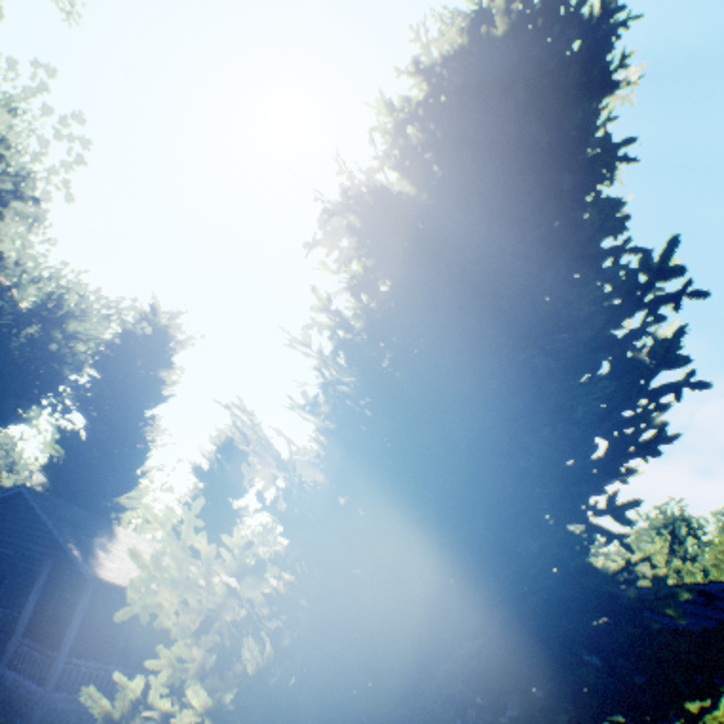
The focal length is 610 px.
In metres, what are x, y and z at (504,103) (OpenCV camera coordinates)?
(1.84, -3.43, 8.60)

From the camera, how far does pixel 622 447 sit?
794 centimetres

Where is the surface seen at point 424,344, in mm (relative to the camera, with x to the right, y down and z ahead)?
(664, -174, 6944)

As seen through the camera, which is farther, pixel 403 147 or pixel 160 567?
pixel 403 147

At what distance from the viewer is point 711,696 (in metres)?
6.07

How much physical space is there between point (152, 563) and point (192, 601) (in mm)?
673

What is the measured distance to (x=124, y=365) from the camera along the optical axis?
104 ft

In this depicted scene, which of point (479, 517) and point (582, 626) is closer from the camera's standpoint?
point (582, 626)

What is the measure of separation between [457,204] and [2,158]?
3039 centimetres

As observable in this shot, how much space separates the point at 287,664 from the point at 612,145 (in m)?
7.91

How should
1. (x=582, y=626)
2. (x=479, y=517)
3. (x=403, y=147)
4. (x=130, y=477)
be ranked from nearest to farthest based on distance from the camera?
(x=582, y=626) → (x=479, y=517) → (x=403, y=147) → (x=130, y=477)

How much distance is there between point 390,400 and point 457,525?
1.80 meters

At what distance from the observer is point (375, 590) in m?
6.59

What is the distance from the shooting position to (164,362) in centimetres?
3574

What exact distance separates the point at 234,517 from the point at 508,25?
35.0 metres

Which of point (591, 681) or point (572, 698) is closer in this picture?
point (591, 681)

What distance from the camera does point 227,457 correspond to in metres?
41.1

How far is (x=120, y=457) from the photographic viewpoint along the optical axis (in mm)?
32021

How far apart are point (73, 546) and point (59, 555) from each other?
47.7 inches

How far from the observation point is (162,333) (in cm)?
3529

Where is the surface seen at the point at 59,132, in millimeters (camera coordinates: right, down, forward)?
(-16855, -12759, 32526)

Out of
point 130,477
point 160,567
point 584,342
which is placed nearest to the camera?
point 160,567

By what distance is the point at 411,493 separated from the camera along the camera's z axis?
679 cm
